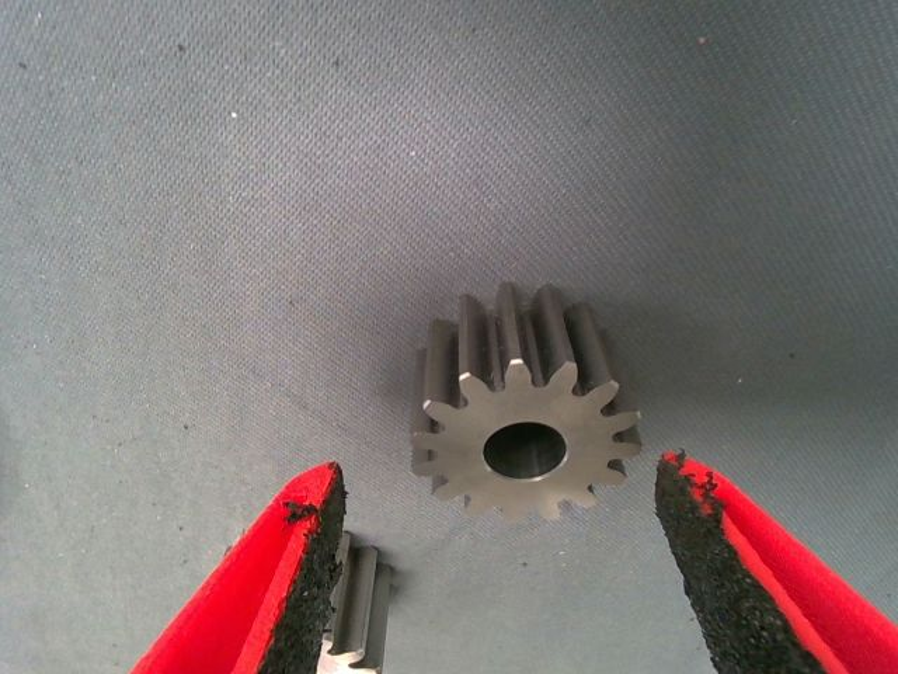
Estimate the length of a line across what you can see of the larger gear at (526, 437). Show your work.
Real span ≈ 4.1 cm
Endpoints: (526, 309), (526, 513)
Span in the image = 513 - 309 = 204 px
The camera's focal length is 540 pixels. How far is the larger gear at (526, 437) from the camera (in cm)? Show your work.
Distance from the camera = focal length · real span / span in the image = 540 · 4.1 / 204 = 10.9 cm
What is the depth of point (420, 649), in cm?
19.1
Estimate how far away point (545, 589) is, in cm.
17.1
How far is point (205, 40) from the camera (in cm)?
8.4
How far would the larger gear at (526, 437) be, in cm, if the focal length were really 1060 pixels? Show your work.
Distance from the camera = focal length · real span / span in the image = 1060 · 4.1 / 204 = 21.3 cm
